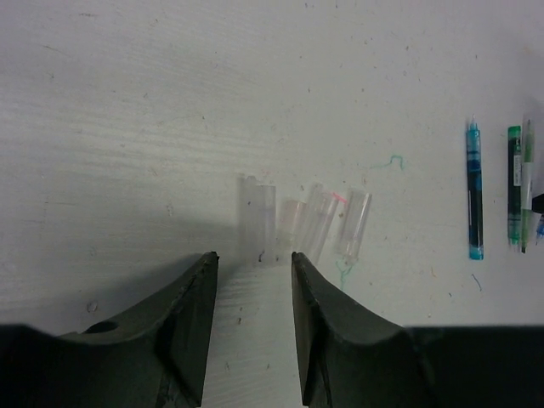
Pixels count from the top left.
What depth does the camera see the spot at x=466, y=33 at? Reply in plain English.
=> Maybe 0.278 m.
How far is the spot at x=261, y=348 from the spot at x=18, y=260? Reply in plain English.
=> Straight line: 0.111 m.
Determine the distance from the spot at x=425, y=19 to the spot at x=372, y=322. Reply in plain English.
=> Somewhere around 0.252 m.
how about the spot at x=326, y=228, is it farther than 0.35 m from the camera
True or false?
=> false
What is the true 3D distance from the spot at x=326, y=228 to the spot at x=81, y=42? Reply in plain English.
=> Close to 0.143 m.
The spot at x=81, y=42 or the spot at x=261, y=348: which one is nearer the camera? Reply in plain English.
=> It's the spot at x=81, y=42.
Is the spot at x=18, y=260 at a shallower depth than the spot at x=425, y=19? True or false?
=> true
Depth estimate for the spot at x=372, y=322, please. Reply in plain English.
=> About 0.077 m from the camera.
